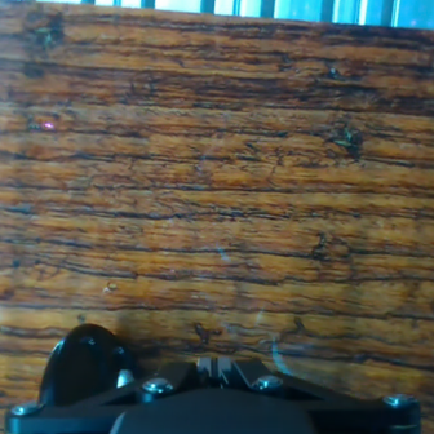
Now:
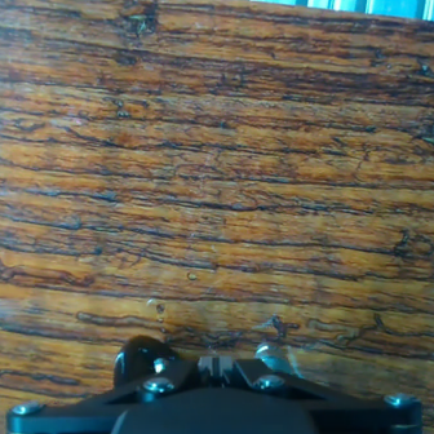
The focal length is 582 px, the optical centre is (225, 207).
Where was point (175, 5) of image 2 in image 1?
[79, 17]
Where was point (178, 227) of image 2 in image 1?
[96, 238]
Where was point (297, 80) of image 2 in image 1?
[207, 87]
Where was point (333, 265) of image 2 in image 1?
[253, 270]
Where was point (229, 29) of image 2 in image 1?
[135, 38]
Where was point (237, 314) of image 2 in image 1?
[158, 322]
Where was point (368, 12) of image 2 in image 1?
[275, 16]
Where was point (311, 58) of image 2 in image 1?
[220, 65]
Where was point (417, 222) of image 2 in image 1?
[333, 225]
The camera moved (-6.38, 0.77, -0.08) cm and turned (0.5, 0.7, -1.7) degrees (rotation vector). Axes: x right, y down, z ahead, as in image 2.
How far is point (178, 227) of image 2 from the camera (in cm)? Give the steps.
In image 1: (96, 238)
Lens distortion: small
With the camera's turn undone = (96, 238) rotated by (-0.5, -0.7, 1.7) degrees = (88, 239)
Parallax in x = 88 - 178 = -90 px
Pixels from centre = 88 - 225 = -137 px
Depth = (focal length · move right - pixels from centre · move ahead) / parallax = (582 · (-6.38) - (-137) · (-0.08)) / (-90) = (-3713.16 - 10.96) / (-90) = -3724.12 / (-90) = 41.4 cm
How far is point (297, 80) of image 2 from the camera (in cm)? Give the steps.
In image 1: (207, 87)
Lens distortion: small
With the camera's turn undone = (207, 87) rotated by (-0.5, -0.7, 1.7) degrees = (203, 92)
Parallax in x = 203 - 297 = -94 px
Pixels from centre = 203 - 225 = -22 px
Depth = (focal length · move right - pixels from centre · move ahead) / parallax = (582 · (-6.38) - (-22) · (-0.08)) / (-94) = (-3713.16 - 1.76) / (-94) = -3714.92 / (-94) = 39.5 cm
